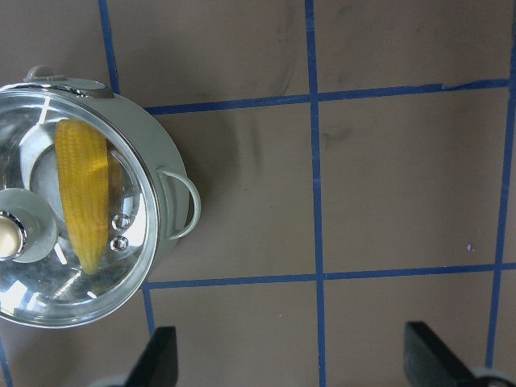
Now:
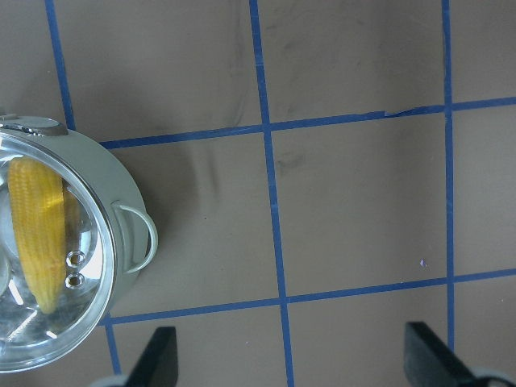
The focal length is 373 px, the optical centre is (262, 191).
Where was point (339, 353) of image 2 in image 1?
[374, 333]
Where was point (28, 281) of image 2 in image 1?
[73, 242]
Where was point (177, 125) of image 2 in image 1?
[221, 92]
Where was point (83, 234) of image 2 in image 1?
[125, 199]
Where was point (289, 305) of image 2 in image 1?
[325, 281]
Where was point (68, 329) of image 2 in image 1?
[110, 290]
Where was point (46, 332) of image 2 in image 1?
[87, 292]
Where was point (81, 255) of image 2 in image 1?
[125, 218]
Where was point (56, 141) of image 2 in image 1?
[102, 103]
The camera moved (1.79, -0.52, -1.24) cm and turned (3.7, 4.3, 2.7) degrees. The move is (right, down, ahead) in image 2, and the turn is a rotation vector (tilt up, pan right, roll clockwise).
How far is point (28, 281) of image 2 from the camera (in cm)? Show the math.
Same point in image 1: (73, 242)
Lens distortion: small
With the camera's turn undone = (73, 242) rotated by (-3.7, -4.3, -2.7) degrees = (37, 280)
Shift in x = 37 − 28 = 9 px, too small to triangulate
Depth by eye ≈ 40.9 cm
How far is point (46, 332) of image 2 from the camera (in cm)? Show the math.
Same point in image 1: (87, 292)
Lens distortion: small
With the camera's turn undone = (87, 292) rotated by (-3.7, -4.3, -2.7) degrees = (53, 332)
Shift in x = 53 − 46 = 7 px, too small to triangulate
Depth by eye ≈ 40.4 cm
